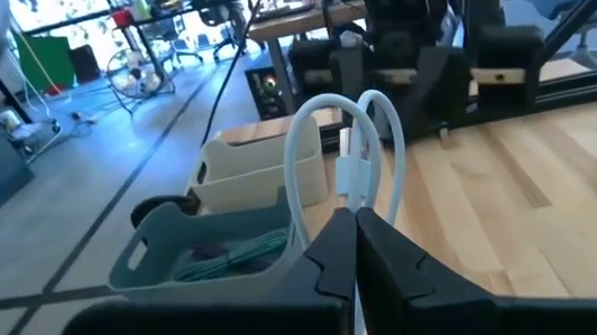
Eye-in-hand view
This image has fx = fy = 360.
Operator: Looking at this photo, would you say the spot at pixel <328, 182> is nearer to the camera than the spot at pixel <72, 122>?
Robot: Yep.
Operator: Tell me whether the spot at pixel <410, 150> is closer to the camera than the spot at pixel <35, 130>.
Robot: Yep.
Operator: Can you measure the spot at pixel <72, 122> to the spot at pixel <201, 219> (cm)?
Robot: 426.3
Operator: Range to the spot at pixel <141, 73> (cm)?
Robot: 404.2
